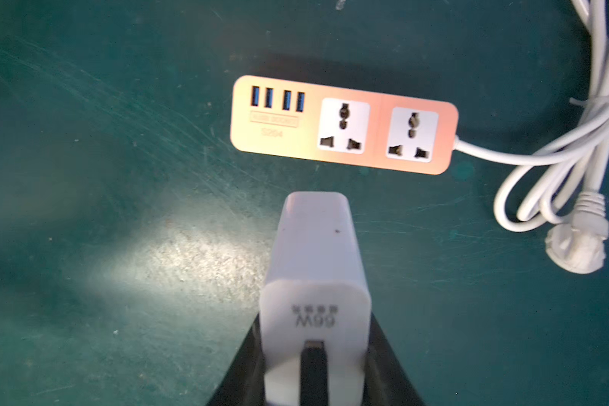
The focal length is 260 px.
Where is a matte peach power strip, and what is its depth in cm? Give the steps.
Pixel: (291, 118)
Opposite edges: (232, 111), (454, 141)
Size in pixels = √((454 − 232)² + (141 − 111)²) = 224 px
Physical size ≈ 16.0 cm
Distance from the camera = focal length × physical size / size in pixels = 260 × 16.0 / 224 = 18.6 cm
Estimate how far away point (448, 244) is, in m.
0.23
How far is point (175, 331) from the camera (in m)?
0.24
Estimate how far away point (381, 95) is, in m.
0.18
